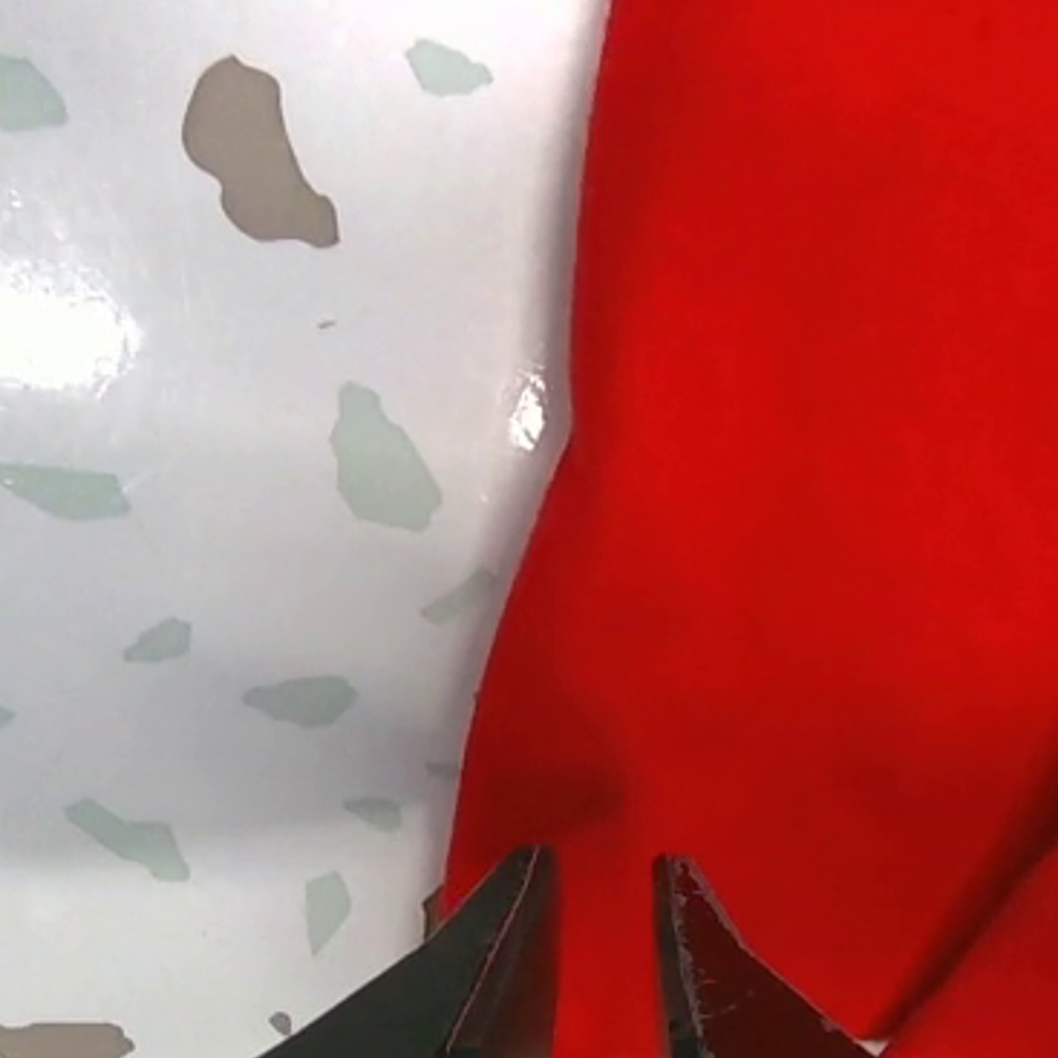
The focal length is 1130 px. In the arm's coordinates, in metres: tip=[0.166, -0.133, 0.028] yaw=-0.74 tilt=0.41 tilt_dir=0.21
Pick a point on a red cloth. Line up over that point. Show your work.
Red cloth: pixel (1045, 563)
Going straight down, the gripper lands at: (576, 798)
Gap right in the image ≈ 0.071 m
Gap up in the image ≈ 0.030 m
Image right, in the arm's axes = (cos(yaw), sin(yaw)) = (cos(-0.74), sin(-0.74)) = (0.738, -0.674)
Image up, in the arm's axes = (-sin(yaw), cos(yaw)) = (0.674, 0.738)
Move = gap right × image right + gap up × image up = 0.071 × (0.738, -0.674) + 0.030 × (0.674, 0.738) = (0.073, -0.026) m
Goal = tip + move = (0.166, -0.133) + (0.073, -0.026) = (0.239, -0.159) m
Length of the move = √(0.073² + (-0.026)²) = 0.077 m
Already lined up (within 0.02 m)? 0.077 ≥ 0.02, so no
